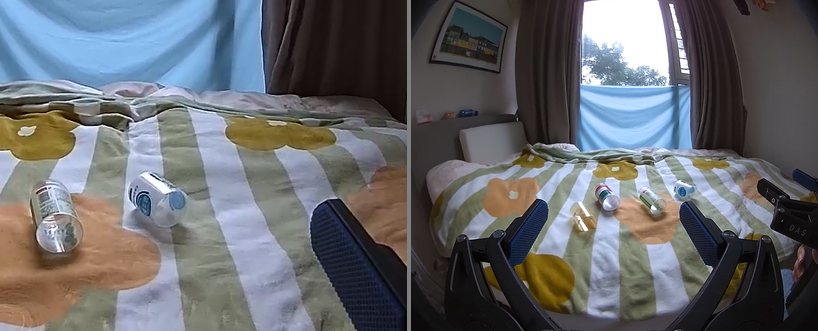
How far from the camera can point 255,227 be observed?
0.547 meters

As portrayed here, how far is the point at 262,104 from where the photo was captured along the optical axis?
1.096 meters

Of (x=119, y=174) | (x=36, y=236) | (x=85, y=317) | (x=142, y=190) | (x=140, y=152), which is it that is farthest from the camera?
(x=140, y=152)

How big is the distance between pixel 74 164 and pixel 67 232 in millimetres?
245

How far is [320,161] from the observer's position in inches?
27.59

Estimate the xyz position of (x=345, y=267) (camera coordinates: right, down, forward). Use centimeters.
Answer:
(4.0, 2.9, 10.1)

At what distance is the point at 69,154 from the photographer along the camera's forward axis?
70.7cm

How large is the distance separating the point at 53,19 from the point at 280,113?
0.821 metres

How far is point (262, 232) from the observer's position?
1.755 ft

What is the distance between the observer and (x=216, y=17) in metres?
1.325

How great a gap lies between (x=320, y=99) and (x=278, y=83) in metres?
0.178

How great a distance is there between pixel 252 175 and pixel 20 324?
17.54 inches

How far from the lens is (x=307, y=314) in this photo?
38.7 centimetres

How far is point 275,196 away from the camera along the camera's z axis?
0.619 metres

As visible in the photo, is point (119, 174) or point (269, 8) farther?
point (269, 8)

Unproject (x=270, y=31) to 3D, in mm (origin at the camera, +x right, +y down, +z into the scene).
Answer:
(238, -445, 1261)

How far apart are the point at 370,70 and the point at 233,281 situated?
3.722 ft

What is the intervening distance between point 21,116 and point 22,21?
54.1 centimetres

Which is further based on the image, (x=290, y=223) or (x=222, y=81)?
(x=222, y=81)

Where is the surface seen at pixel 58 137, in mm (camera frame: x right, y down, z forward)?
(-295, -52, 758)

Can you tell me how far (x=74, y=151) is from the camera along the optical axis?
2.356ft

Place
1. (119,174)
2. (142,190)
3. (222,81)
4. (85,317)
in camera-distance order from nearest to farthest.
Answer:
(85,317) < (142,190) < (119,174) < (222,81)

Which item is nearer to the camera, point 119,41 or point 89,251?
point 89,251
